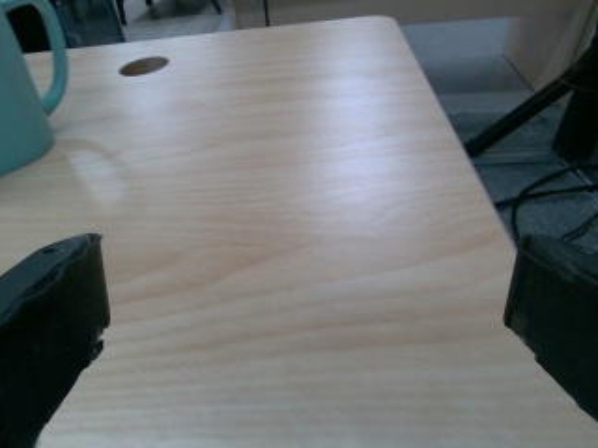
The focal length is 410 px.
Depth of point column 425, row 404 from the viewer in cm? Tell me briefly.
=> 13.2 centimetres.
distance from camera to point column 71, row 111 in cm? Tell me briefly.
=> Somewhere near 32.3 centimetres.
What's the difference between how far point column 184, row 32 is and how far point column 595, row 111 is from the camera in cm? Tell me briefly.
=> That's about 154.5 centimetres.
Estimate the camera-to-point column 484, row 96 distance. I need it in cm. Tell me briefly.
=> 164.3 centimetres, roughly.
